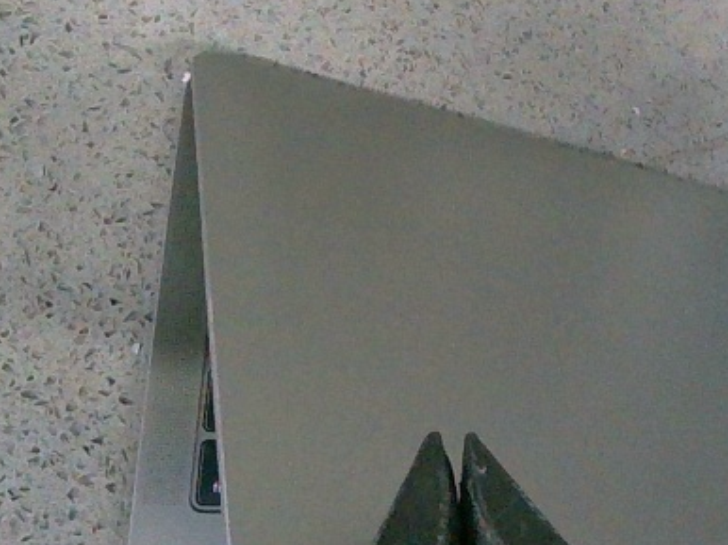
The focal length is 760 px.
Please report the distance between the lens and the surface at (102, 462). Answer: About 183 millimetres from the camera.
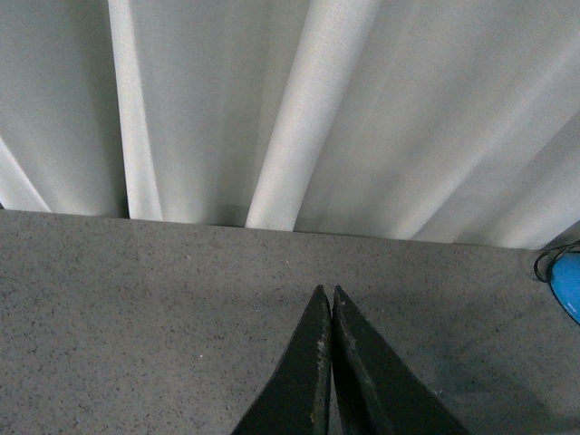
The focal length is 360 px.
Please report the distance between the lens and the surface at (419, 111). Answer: About 362 millimetres from the camera.
